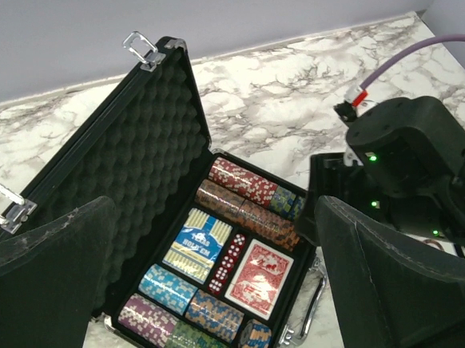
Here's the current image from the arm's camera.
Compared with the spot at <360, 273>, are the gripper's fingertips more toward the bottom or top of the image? Top.
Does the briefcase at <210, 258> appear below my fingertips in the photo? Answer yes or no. Yes.
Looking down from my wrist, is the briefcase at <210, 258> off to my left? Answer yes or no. Yes.
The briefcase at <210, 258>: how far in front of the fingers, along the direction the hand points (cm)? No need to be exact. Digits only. 12
